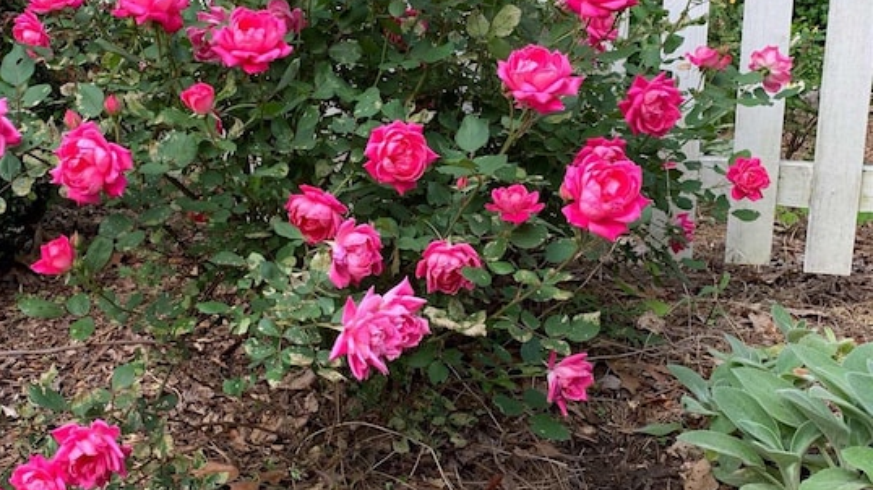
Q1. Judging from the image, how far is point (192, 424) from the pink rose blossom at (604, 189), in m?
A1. 0.75

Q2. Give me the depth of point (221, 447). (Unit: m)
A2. 1.64

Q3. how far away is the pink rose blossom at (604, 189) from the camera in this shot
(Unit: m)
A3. 1.16

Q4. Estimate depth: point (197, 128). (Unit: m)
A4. 1.27

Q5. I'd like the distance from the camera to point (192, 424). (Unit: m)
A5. 1.70

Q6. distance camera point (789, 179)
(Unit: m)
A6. 2.13

